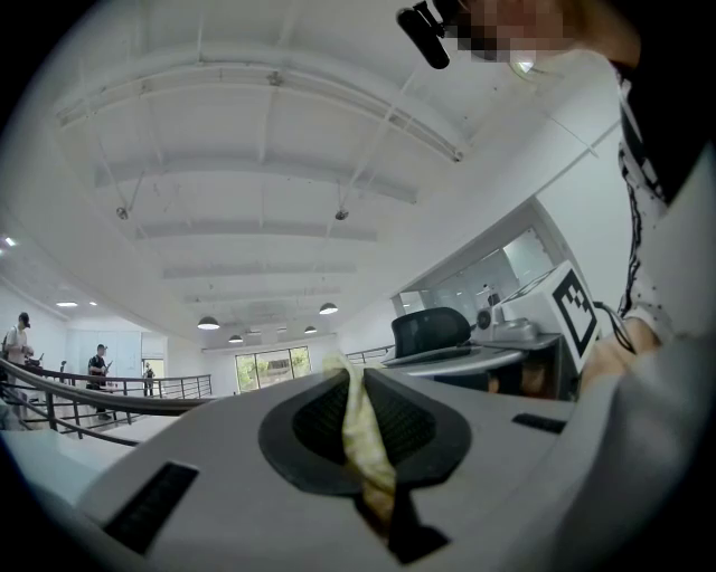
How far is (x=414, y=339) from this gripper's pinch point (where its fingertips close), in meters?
0.547

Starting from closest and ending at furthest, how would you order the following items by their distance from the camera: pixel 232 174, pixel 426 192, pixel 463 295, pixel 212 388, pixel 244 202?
pixel 232 174 → pixel 244 202 → pixel 426 192 → pixel 463 295 → pixel 212 388

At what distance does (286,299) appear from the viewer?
18.915ft

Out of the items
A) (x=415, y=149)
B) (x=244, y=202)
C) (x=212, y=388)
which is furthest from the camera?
(x=212, y=388)

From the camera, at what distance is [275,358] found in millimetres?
6295

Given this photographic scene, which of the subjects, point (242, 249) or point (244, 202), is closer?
point (244, 202)

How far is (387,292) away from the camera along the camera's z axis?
14.058ft

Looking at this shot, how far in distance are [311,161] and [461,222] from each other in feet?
8.353

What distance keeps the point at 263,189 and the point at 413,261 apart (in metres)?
3.154

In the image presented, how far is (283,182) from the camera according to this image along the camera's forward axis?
2.400m

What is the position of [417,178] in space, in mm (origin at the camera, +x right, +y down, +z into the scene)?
(1200, -2013, 2760)

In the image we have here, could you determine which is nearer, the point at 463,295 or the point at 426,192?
the point at 426,192

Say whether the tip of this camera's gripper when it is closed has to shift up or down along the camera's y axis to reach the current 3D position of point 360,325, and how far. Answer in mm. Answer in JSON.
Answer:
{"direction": "down", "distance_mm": 1377}

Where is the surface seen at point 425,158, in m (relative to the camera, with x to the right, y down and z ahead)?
(1.214, -2.157, 2.343)

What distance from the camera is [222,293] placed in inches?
173.63

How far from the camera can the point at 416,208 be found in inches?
124.95

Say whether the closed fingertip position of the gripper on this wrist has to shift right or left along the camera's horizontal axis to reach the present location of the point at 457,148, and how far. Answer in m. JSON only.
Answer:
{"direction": "right", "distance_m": 1.583}

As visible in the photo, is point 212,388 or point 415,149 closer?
point 415,149

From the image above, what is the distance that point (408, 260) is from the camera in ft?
11.699

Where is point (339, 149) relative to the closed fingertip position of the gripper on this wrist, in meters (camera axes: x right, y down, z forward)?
(-0.219, -2.054, 1.977)

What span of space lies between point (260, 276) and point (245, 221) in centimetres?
184.3

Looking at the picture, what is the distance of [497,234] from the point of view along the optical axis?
3.020 m

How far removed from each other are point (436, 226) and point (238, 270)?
4.753 meters

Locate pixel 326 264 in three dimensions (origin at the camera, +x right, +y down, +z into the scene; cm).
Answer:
(-82.4, -61.5, 493.0)

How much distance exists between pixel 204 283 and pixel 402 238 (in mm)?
5289

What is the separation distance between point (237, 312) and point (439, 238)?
6.599 metres

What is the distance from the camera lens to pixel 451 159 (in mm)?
2160
